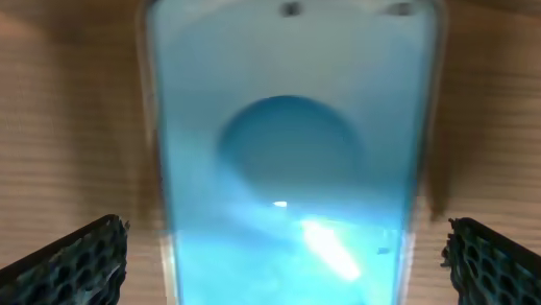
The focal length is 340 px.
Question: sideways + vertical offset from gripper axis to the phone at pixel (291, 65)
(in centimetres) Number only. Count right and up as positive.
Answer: (0.2, 4.8)

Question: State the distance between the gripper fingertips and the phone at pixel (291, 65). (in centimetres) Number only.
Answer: 4.8

